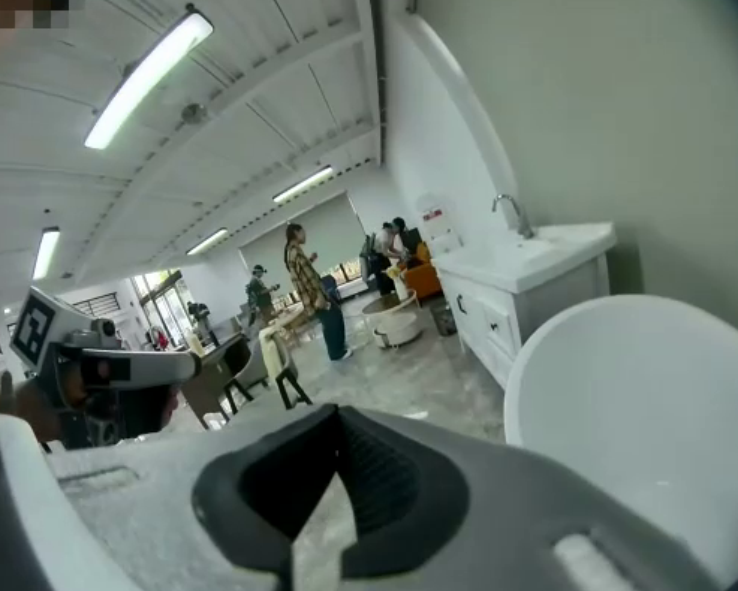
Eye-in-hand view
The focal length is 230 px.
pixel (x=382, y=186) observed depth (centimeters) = 477.2
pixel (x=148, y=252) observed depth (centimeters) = 322.6
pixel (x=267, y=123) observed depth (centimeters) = 220.4
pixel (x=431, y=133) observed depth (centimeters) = 186.5
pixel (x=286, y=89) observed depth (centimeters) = 182.9
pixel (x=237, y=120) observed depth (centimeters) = 186.4
